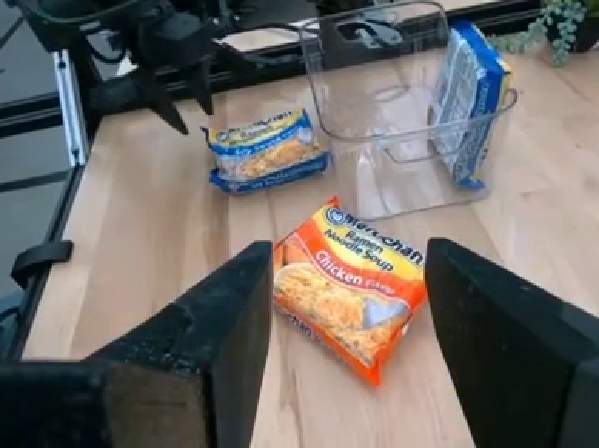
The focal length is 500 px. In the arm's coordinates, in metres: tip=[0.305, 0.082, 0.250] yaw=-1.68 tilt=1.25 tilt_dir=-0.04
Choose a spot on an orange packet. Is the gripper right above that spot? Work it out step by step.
Orange packet: pixel (351, 285)
Where the gripper would land: below the image
Error right in the image: about -0.019 m
Error up in the image: about 0.170 m
Image right, in the arm's axes = (cos(yaw), sin(yaw)) = (cos(-1.68), sin(-1.68)) = (-0.109, -0.994)
Image up, in the arm's axes = (-sin(yaw), cos(yaw)) = (0.994, -0.109)
Move = error right * image right + error up * image up = -0.019 * (-0.109, -0.994) + 0.170 * (0.994, -0.109) = (0.171, 0.000) m
Target = tip + move = (0.305, 0.082) + (0.171, 0.000) = (0.476, 0.082) m
Length of the move = sqrt(0.171^2 + 0.000^2) = 0.171 m
Lined up (within 0.02 m)? 0.171 >= 0.02, so no
